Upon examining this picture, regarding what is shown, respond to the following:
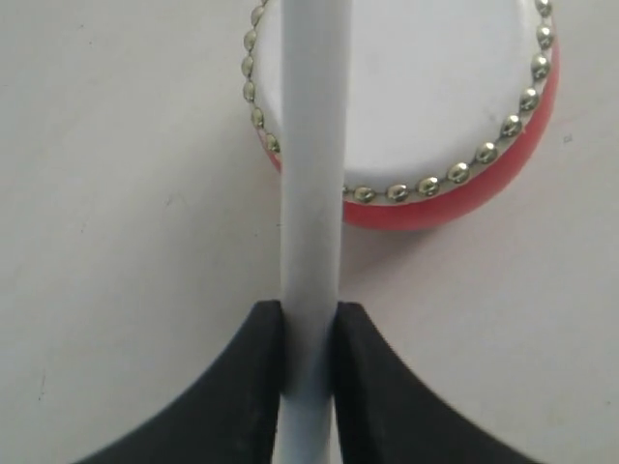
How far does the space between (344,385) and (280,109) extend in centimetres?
12.6

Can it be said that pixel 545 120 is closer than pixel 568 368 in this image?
Yes

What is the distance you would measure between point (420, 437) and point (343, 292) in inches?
8.83

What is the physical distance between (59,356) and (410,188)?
29.2 centimetres

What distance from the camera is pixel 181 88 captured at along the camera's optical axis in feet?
1.10

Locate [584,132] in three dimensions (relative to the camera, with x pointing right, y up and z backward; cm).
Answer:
(14.9, 4.2, -25.9)

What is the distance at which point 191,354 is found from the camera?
1.029ft

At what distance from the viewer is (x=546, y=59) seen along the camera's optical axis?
0.568 ft

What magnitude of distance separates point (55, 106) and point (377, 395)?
36.9 cm

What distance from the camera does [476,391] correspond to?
26.2 cm

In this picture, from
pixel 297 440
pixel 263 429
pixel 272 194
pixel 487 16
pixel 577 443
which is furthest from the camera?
pixel 272 194

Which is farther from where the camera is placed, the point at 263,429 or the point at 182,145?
the point at 182,145

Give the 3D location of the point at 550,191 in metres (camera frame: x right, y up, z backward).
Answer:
(0.132, 0.010, -0.261)

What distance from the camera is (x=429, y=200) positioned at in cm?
18.9

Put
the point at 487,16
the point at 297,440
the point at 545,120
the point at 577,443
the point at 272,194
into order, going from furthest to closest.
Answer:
the point at 272,194 → the point at 577,443 → the point at 545,120 → the point at 487,16 → the point at 297,440

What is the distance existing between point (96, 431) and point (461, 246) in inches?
10.72

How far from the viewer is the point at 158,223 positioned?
0.33 metres

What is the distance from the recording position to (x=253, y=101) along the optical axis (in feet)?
0.67

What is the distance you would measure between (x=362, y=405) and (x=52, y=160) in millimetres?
354

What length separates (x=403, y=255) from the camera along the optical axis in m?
0.28

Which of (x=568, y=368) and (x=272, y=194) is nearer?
(x=568, y=368)

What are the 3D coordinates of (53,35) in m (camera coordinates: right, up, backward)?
(-0.196, 0.136, -0.372)

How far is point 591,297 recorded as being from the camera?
250mm
